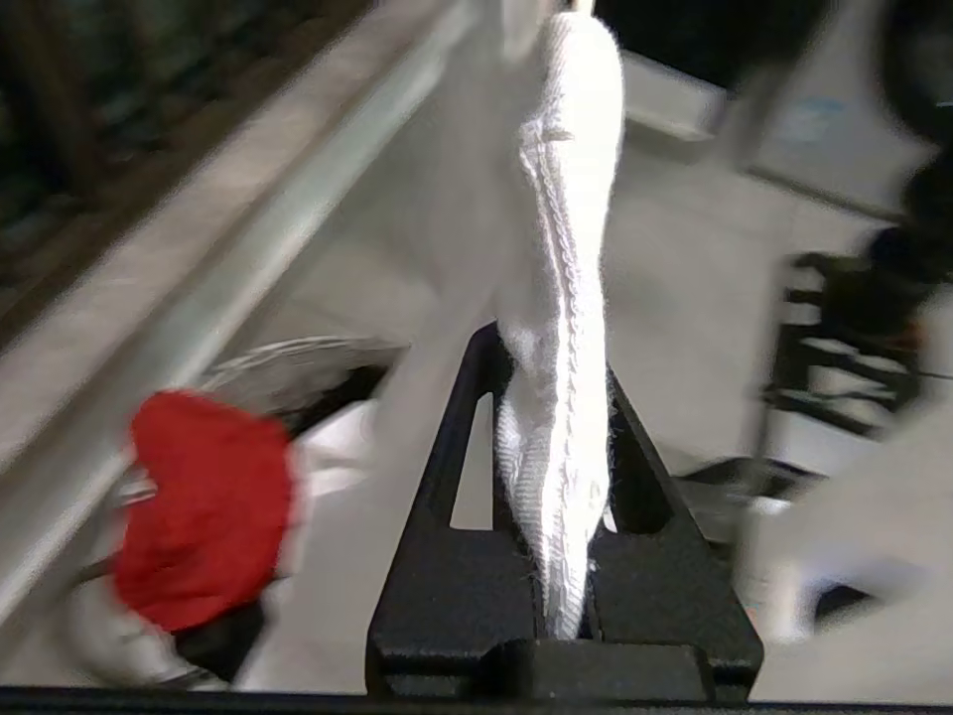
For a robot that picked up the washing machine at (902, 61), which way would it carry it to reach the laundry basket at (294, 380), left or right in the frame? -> left
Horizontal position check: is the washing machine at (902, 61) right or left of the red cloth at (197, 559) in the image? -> right
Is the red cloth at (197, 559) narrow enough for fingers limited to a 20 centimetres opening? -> yes
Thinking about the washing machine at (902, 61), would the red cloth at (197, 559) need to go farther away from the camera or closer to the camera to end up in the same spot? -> farther
